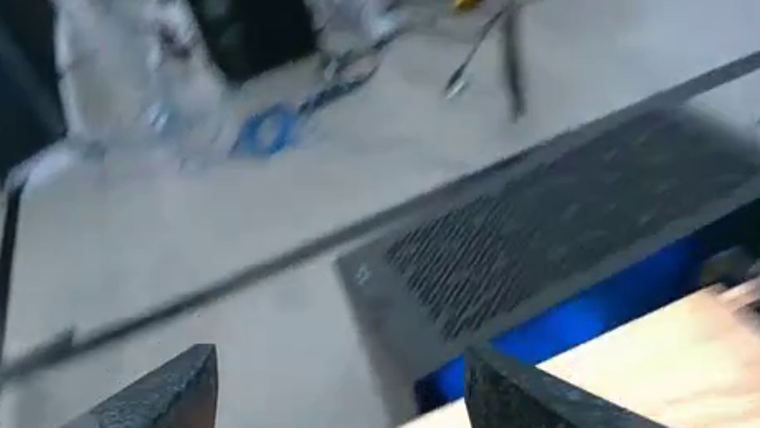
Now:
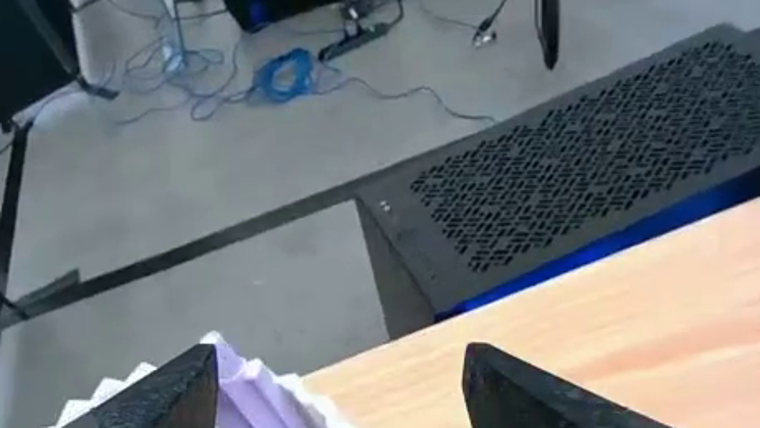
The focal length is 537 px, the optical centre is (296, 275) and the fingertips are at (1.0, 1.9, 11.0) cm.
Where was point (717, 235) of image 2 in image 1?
[647, 336]
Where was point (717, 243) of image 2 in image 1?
[647, 344]
